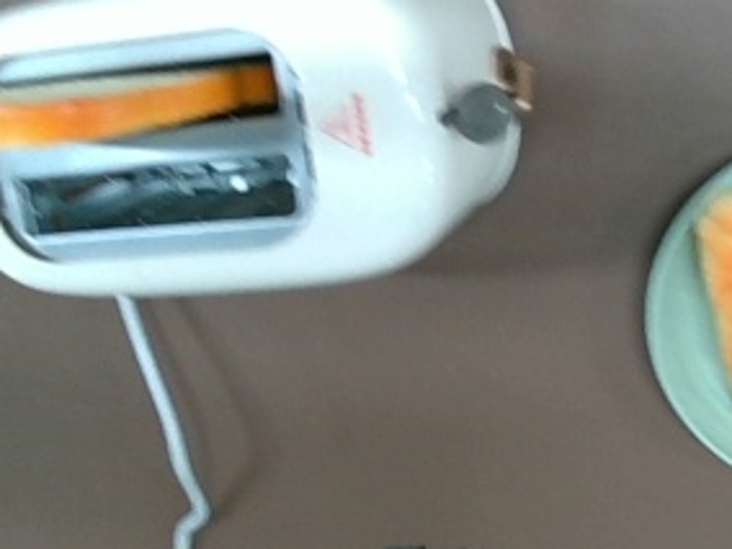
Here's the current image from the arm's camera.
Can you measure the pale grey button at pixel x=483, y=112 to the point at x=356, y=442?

Around 28.7 centimetres, point to point.

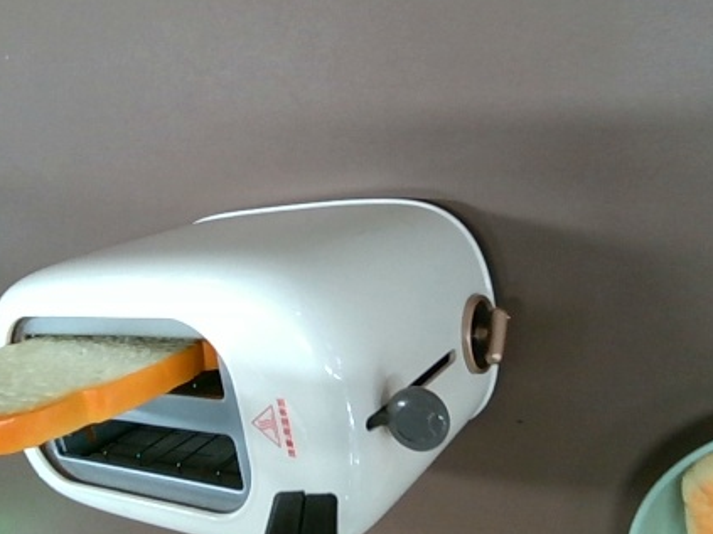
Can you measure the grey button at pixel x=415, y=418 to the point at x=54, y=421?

Around 13.2 centimetres, point to point.

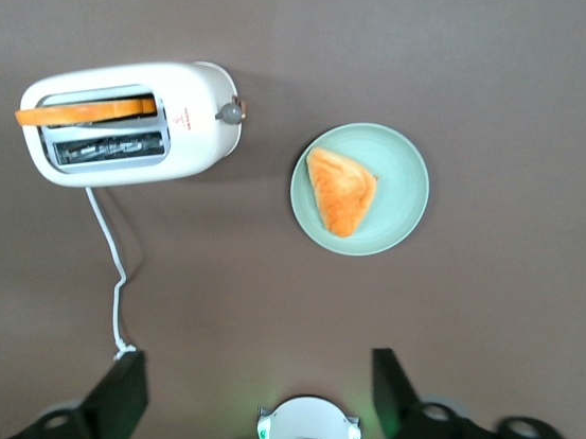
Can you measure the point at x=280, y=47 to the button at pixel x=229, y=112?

Around 16.8 centimetres, point to point.

